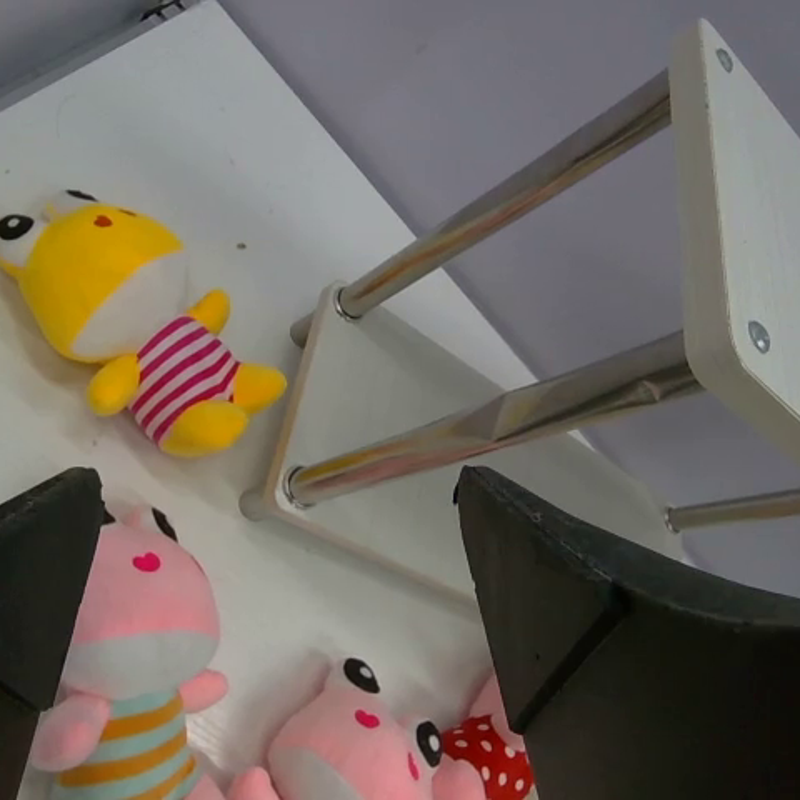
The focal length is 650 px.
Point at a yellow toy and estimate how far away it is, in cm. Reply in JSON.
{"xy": [97, 270], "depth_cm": 38.8}
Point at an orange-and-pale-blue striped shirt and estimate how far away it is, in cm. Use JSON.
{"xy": [142, 759], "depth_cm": 33.0}
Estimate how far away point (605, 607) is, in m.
0.079
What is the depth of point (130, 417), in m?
0.454
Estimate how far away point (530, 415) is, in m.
0.289
